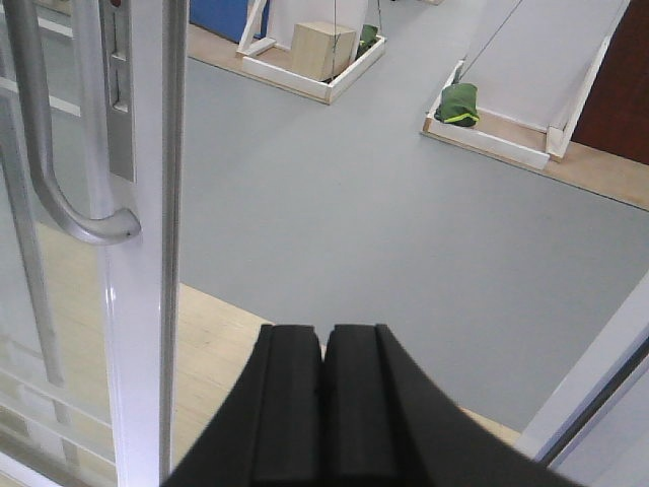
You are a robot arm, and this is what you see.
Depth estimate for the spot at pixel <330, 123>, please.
About 253 cm from the camera.
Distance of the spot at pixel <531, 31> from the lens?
Roughly 277 cm from the viewpoint.
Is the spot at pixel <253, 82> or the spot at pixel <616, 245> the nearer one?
The spot at pixel <616, 245> is nearer the lens.
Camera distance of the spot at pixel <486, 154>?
I'd estimate 260 cm.
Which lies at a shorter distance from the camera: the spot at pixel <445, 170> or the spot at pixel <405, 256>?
I'd say the spot at pixel <405, 256>.
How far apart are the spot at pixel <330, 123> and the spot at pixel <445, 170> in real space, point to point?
Roughly 62 cm in a straight line.
